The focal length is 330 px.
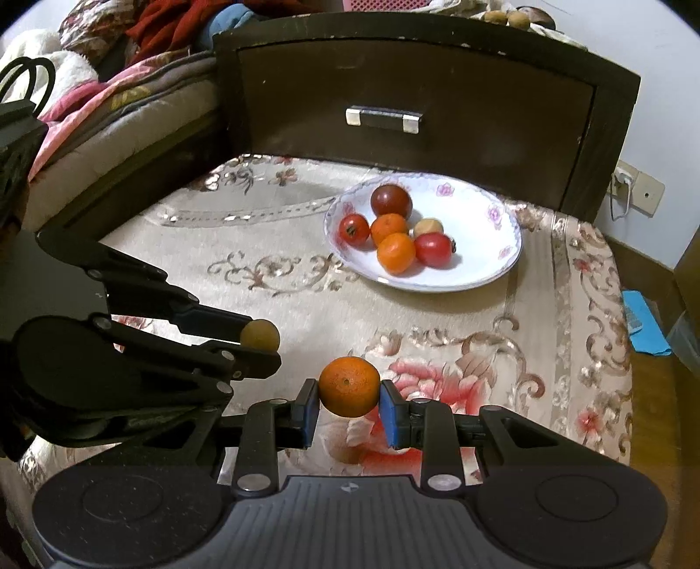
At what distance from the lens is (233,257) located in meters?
0.308

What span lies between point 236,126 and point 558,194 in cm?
46.0

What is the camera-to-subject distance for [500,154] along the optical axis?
11.90 inches

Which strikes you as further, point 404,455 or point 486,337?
point 486,337

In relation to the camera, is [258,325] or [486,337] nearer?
[258,325]

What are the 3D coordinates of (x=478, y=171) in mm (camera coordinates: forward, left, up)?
(329, -146, 158)

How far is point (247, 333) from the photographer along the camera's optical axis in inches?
7.07

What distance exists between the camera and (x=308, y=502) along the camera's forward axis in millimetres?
51

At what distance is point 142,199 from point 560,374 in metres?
0.514

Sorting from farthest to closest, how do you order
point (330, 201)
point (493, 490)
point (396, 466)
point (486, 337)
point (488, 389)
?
point (330, 201)
point (486, 337)
point (488, 389)
point (396, 466)
point (493, 490)

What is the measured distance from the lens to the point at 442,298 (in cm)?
25.8

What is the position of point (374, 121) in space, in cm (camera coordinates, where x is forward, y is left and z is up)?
(32.6, -2.6, 21.4)

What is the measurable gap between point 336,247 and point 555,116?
26.6 centimetres

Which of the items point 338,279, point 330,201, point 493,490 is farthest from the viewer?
point 330,201

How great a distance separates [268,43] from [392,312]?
37.6cm

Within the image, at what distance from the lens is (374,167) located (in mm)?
388

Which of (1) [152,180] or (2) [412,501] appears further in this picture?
(1) [152,180]

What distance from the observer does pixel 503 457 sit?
2.43 inches

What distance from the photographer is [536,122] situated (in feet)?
0.838

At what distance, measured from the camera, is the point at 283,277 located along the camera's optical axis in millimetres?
287

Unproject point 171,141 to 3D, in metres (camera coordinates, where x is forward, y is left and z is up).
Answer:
(0.382, 0.269, 0.249)

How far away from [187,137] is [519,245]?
0.478 metres

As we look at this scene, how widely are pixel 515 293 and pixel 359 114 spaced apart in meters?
0.258
